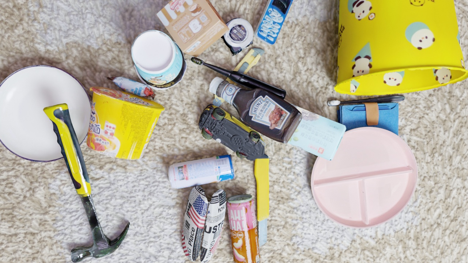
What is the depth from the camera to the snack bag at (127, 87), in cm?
68.6
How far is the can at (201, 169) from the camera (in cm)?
70.1
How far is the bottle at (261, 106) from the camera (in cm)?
67.2
